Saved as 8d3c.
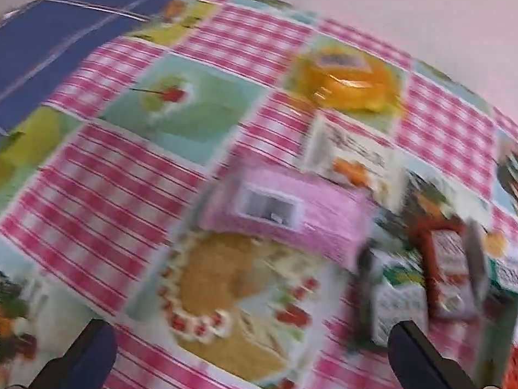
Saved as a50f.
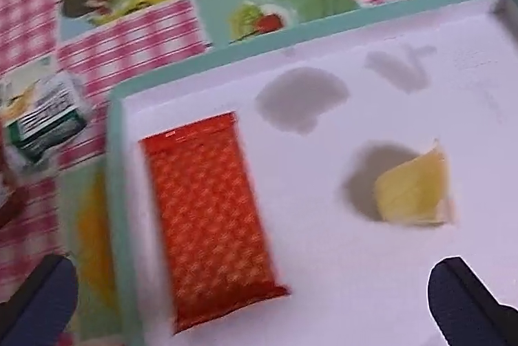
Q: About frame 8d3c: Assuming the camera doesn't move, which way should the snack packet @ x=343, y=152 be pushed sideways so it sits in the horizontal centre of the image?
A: Left
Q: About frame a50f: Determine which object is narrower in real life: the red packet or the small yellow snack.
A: The small yellow snack
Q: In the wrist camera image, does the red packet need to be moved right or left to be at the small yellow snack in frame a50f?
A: Right
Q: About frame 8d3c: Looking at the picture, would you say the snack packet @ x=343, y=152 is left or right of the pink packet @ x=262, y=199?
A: Right
